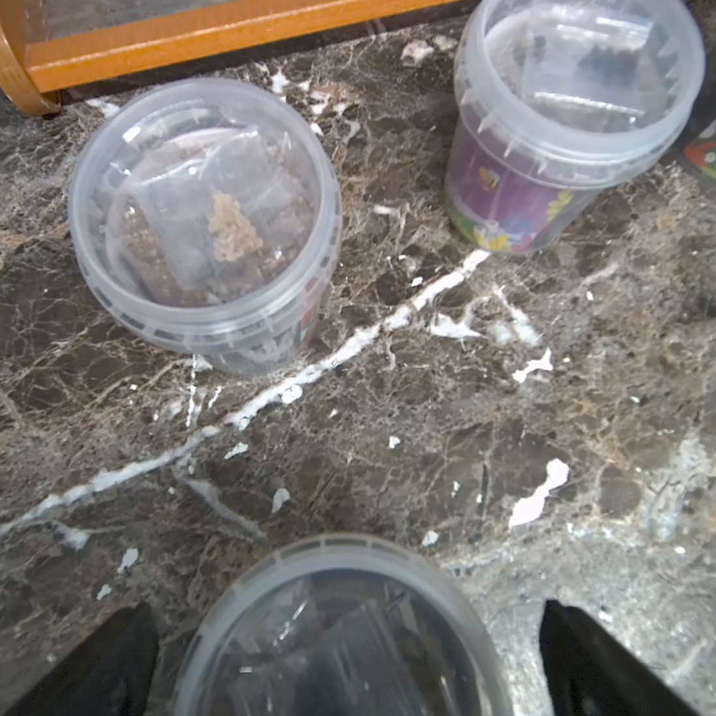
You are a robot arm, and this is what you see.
What does the white-lidded jar @ (206,201) measure across in inches? Digits only. 2.7
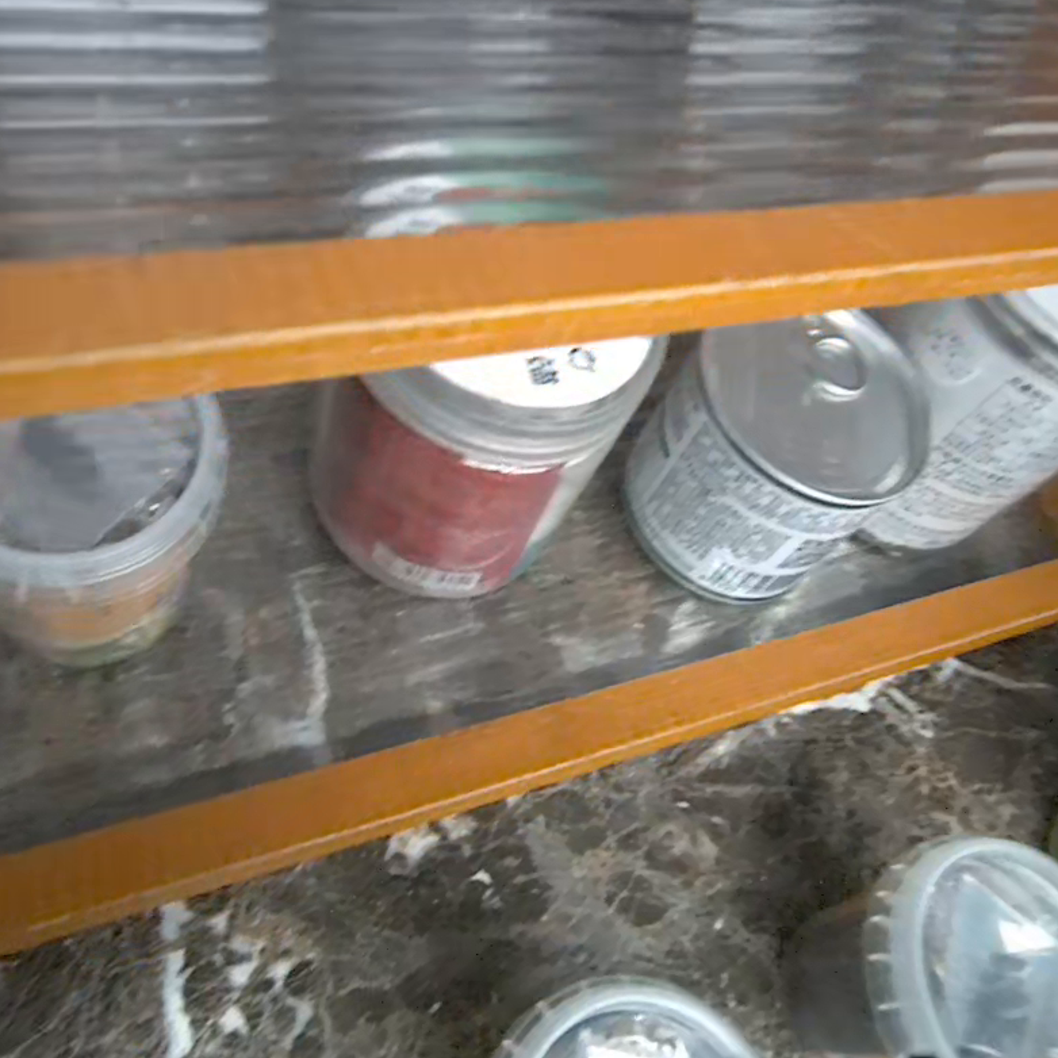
What does the tin can @ (786,434) measure across in inches? Digits only. 2.6
